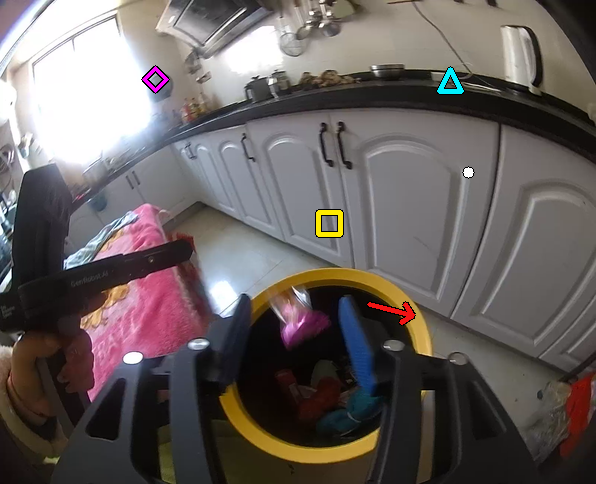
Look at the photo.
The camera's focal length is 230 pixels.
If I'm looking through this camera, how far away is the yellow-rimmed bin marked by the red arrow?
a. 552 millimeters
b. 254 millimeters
b
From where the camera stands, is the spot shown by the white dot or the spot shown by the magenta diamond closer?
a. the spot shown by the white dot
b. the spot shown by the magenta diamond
a
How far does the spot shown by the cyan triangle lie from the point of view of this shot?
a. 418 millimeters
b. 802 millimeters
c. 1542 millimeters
a
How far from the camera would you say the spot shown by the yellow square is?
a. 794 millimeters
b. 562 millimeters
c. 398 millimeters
a
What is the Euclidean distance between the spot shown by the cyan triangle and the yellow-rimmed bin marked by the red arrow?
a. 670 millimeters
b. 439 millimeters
a
